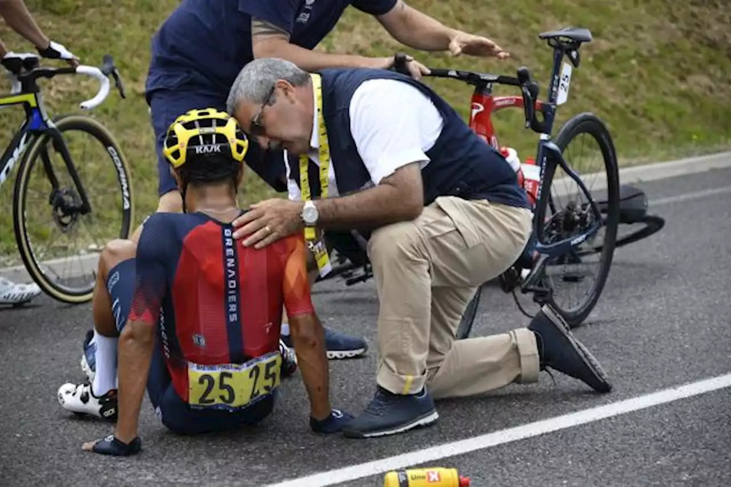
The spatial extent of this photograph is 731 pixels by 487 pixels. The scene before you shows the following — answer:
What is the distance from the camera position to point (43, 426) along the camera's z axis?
11.5 m

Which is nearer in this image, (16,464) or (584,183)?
(16,464)

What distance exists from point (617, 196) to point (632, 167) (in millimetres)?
10695

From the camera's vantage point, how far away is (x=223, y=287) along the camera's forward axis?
34.0 ft

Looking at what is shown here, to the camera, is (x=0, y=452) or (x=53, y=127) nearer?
(x=0, y=452)

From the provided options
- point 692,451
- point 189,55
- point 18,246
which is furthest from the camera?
point 18,246

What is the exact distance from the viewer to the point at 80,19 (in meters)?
27.2

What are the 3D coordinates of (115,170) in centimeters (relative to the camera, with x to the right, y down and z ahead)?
(-141, -41, 1736)

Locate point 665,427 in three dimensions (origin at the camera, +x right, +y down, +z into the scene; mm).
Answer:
(1076, 660, 11047)

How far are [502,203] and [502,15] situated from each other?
21.4 meters

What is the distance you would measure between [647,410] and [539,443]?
0.86m

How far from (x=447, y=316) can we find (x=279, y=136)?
126 cm

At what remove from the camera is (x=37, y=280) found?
624 inches

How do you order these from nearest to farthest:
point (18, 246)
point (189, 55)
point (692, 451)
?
point (692, 451) → point (189, 55) → point (18, 246)

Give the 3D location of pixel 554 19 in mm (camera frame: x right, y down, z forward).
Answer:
(2070, -2451, 33687)

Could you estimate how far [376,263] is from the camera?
10.9 m

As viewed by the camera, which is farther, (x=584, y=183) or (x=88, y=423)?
(x=584, y=183)

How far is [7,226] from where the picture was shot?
20375 millimetres

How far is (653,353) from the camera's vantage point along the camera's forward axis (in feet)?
43.9

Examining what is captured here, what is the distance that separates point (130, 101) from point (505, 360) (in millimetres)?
13455

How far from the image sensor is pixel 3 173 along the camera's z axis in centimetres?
1570

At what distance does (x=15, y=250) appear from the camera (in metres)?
19.5

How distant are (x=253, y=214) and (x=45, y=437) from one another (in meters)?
1.35
